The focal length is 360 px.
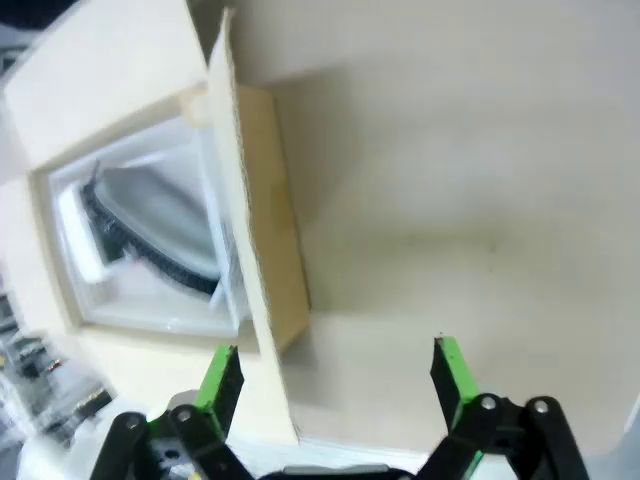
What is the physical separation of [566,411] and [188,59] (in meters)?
0.513

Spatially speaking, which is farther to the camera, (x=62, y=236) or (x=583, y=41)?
(x=62, y=236)

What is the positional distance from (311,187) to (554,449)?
313 mm

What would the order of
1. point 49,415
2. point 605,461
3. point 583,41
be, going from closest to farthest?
point 583,41, point 605,461, point 49,415

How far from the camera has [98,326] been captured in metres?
0.446

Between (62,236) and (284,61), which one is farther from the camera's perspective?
(62,236)

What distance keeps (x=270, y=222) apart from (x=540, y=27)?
310 mm

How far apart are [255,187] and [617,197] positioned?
0.333 meters

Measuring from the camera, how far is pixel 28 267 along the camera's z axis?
15.75 inches

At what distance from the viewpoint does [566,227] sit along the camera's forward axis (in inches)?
11.10

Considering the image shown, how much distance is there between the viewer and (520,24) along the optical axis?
0.813ft

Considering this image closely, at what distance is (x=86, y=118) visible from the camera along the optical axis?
294 mm

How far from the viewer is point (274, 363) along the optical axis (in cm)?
30.4

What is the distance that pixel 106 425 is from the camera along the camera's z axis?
649 millimetres

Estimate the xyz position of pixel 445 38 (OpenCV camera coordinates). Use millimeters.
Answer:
(107, -186, 274)

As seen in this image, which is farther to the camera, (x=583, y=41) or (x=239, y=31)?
(x=239, y=31)

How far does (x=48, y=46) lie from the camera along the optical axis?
0.269 metres

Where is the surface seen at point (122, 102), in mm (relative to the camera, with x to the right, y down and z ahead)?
(-182, -130, 273)

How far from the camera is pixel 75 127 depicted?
30.3 centimetres

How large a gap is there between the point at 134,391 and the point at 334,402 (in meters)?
0.281

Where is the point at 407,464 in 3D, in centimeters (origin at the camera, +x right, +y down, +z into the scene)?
(10.9, 28.6, 41.2)

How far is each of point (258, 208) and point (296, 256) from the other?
3.22 inches

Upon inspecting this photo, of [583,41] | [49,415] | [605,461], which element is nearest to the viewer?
[583,41]
